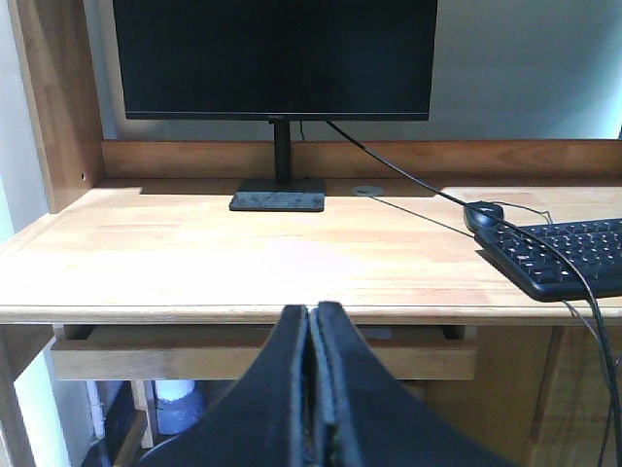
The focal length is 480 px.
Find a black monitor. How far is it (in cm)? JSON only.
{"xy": [274, 58], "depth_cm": 82.1}
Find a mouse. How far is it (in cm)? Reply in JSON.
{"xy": [481, 218], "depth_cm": 76.1}
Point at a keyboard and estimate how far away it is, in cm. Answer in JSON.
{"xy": [541, 267], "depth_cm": 60.0}
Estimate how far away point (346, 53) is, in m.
0.82
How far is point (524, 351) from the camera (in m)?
0.65
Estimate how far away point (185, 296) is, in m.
0.59
